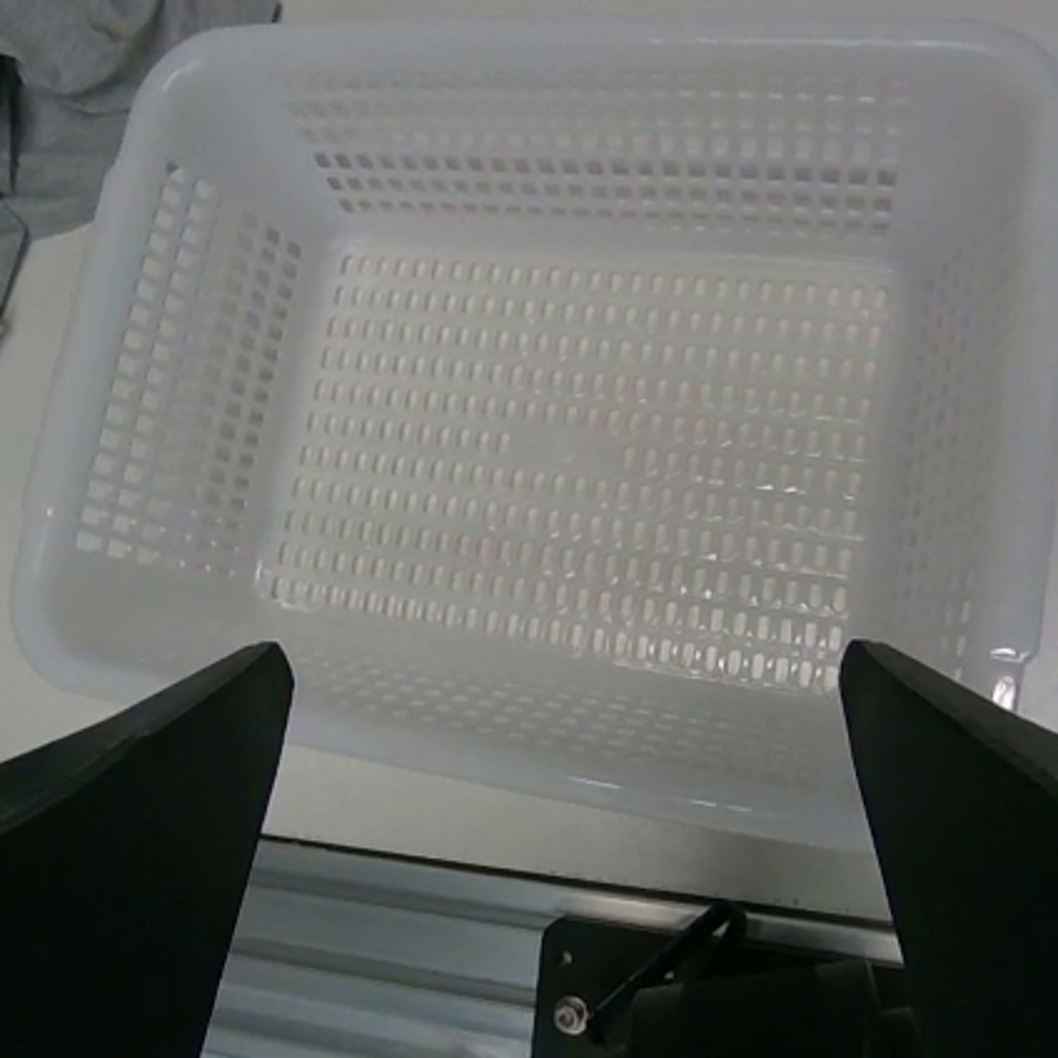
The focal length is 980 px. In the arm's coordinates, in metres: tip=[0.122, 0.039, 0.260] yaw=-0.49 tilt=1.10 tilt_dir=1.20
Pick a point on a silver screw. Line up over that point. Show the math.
Silver screw: at (570, 1011)
Going straight down, the gripper lands at: (712, 718)
Gap right in the picture ≈ -0.059 m
Gap up in the picture ≈ -0.112 m
Picture right, in the arm's axes = (cos(yaw), sin(yaw)) = (cos(-0.49), sin(-0.49)) = (0.882, -0.471)
Picture up, in the arm's axes = (-sin(yaw), cos(yaw)) = (0.471, 0.882)
Move = gap right * picture right + gap up * picture up = -0.059 * (0.882, -0.471) + (-0.112) * (0.471, 0.882) = (-0.105, -0.071) m
Goal = tip + move = (0.122, 0.039) + (-0.105, -0.071) = (0.017, -0.032) m
Length of the move = sqrt((-0.105)^2 + (-0.071)^2) = 0.127 m
Lined up before moving (within 0.02 m)? 0.127 >= 0.02, so no
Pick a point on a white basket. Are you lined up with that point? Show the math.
White basket: at (557, 378)
Going straight down, the gripper lands at: (712, 718)
Gap right in the picture ≈ -0.065 m
Gap up in the picture ≈ 0.151 m
Picture right, in the arm's axes = (cos(yaw), sin(yaw)) = (cos(-0.49), sin(-0.49)) = (0.882, -0.471)
Picture up, in the arm's axes = (-sin(yaw), cos(yaw)) = (0.471, 0.882)
Move = gap right * picture right + gap up * picture up = -0.065 * (0.882, -0.471) + 0.151 * (0.471, 0.882) = (0.014, 0.164) m
Goal = tip + move = (0.122, 0.039) + (0.014, 0.164) = (0.136, 0.203) m
Length of the move = sqrt(0.014^2 + 0.164^2) = 0.165 m
Lined up (within 0.02 m)? 0.165 >= 0.02, so no
